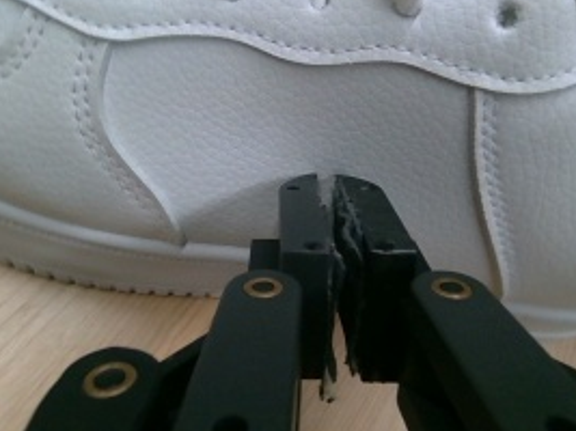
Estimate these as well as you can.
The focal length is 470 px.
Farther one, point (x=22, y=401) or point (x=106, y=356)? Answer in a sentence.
Point (x=22, y=401) is the more distant one.
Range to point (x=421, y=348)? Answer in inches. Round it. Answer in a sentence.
The depth is 3 inches.
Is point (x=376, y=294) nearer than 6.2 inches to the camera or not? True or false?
True.
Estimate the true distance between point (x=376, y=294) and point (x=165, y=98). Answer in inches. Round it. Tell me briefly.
Estimated: 2 inches.
